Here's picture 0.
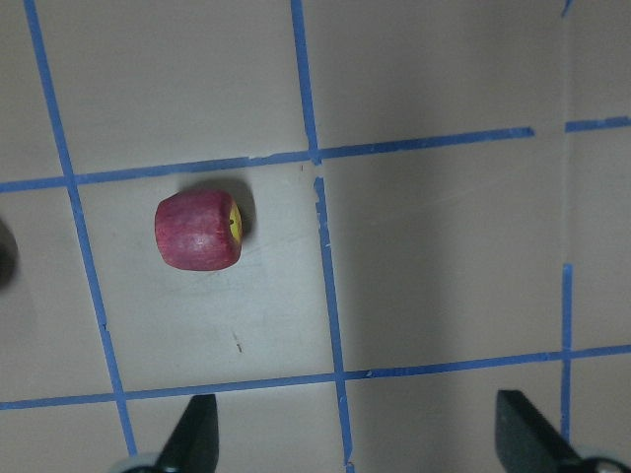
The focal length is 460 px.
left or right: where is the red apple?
Left
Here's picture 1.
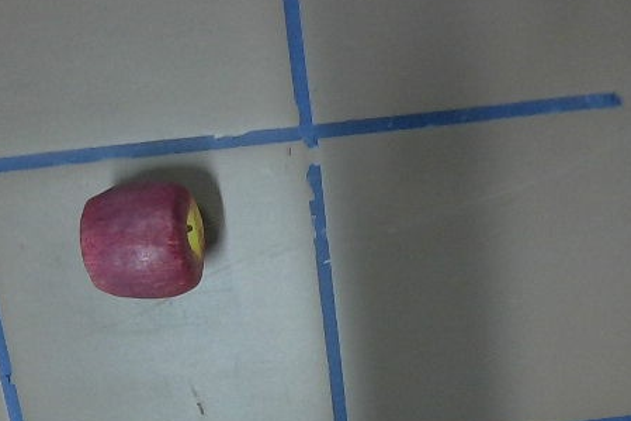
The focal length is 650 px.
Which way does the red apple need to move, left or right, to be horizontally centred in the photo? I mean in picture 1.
Right
